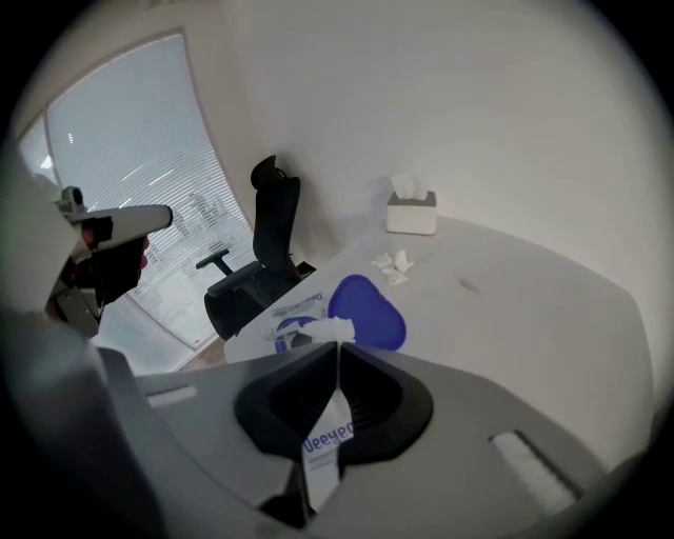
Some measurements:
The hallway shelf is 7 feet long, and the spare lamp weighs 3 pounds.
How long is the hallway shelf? The hallway shelf is 7 feet long.
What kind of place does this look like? It looks like an office room with a pale table by a white wall.
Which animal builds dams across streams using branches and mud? The beaver
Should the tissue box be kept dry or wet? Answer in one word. Dry
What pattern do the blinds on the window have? Thin horizontal slats
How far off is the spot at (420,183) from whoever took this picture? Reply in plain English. Approximately 31.9 cm.
